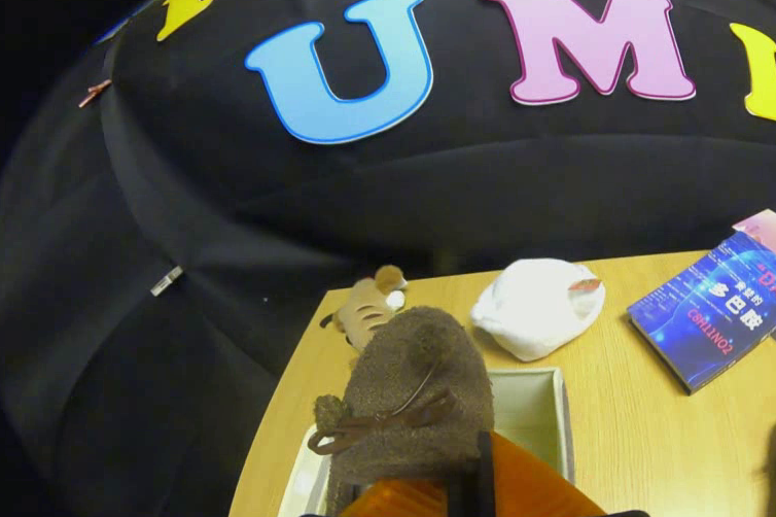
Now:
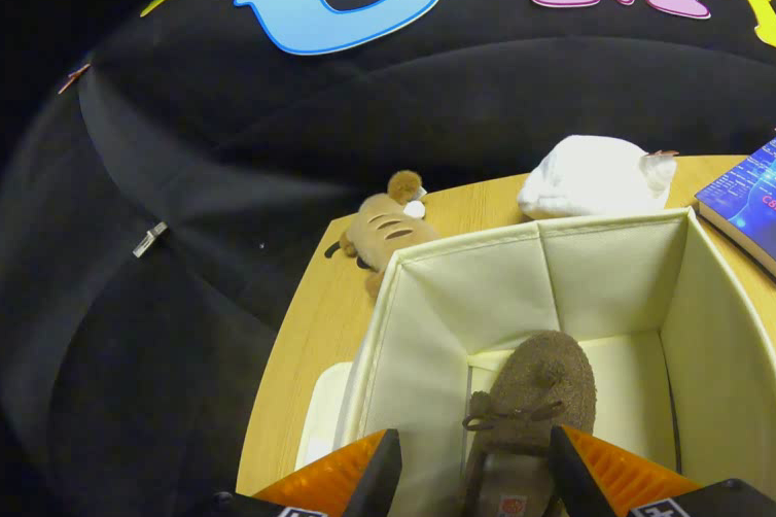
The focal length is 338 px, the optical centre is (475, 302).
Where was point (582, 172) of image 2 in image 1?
[521, 297]
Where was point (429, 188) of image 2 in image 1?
[411, 277]
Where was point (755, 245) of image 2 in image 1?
[668, 358]
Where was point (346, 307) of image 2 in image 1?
[334, 374]
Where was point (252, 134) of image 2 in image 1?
[264, 204]
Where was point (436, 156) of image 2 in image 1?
[422, 245]
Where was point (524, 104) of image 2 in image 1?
[498, 206]
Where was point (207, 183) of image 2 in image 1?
[221, 238]
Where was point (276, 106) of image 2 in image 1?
[285, 184]
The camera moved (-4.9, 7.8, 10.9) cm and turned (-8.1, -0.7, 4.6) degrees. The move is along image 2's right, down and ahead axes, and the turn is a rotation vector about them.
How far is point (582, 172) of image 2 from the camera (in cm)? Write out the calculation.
Match in image 1: (521, 297)
Lens distortion: too large to triangulate
Estimated depth ≈ 29.8 cm
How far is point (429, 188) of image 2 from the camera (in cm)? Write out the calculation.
Match in image 1: (411, 277)
Lens distortion: too large to triangulate
Estimated depth ≈ 59.8 cm
